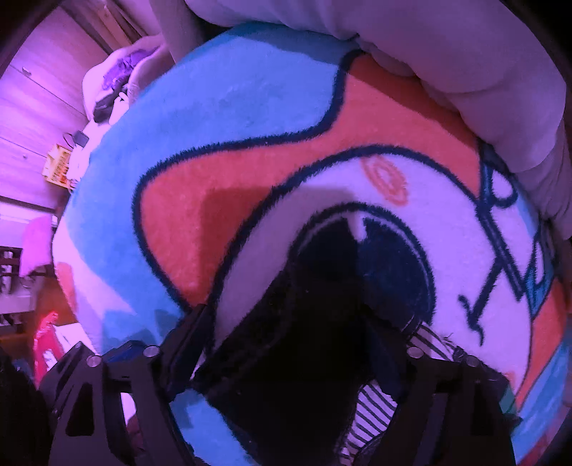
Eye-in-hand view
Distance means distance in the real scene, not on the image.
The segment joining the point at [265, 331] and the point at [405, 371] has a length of 67 mm.
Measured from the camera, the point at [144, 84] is 367 mm away.
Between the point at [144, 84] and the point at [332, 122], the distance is 564 mm.
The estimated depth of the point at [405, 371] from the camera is 61 mm.
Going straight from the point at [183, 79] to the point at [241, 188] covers 126 mm.
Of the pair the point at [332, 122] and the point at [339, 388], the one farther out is the point at [332, 122].
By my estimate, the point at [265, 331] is 102 mm from the camera.
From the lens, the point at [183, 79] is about 135 mm away.
